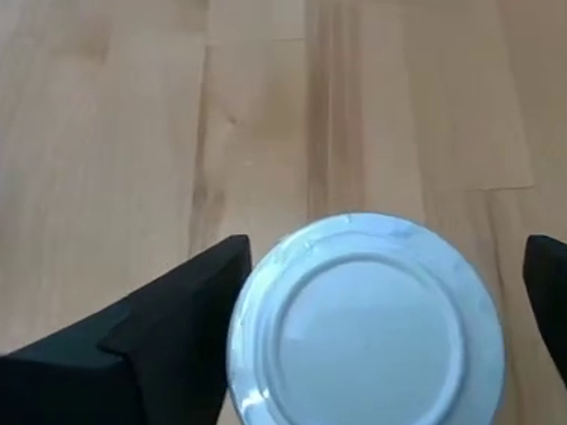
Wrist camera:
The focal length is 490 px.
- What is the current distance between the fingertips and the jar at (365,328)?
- about 36 millimeters
